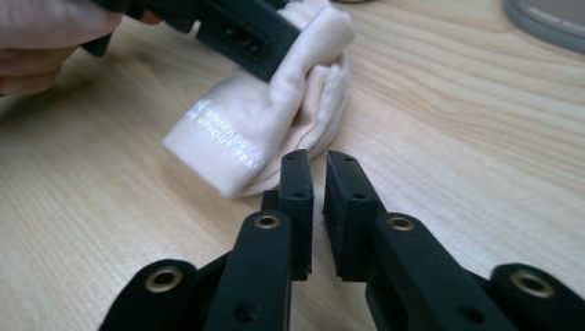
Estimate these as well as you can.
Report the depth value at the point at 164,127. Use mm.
143 mm.

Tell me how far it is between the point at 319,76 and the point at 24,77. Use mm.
139 mm.

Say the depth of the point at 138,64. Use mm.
170 mm.

